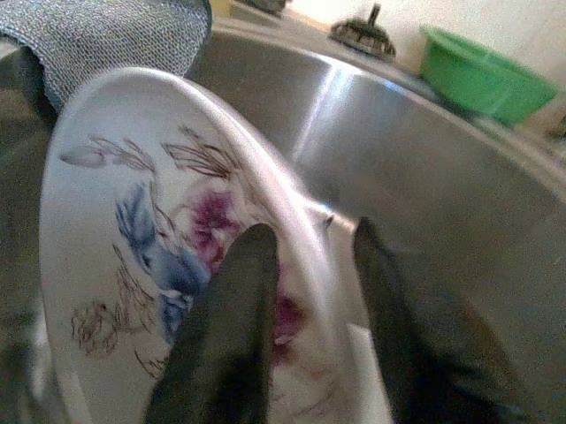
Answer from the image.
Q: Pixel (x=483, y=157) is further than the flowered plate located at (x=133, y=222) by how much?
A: roughly 14.6 cm
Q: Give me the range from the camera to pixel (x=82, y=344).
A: roughly 19.6 cm
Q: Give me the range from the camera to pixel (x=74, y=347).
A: roughly 19.7 cm
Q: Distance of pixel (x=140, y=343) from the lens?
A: roughly 18.0 cm
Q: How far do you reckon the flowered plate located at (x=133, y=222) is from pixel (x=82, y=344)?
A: roughly 8.1 cm
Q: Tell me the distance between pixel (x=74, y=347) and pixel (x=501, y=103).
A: roughly 38.4 cm
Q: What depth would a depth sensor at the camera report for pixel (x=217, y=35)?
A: roughly 29.4 cm
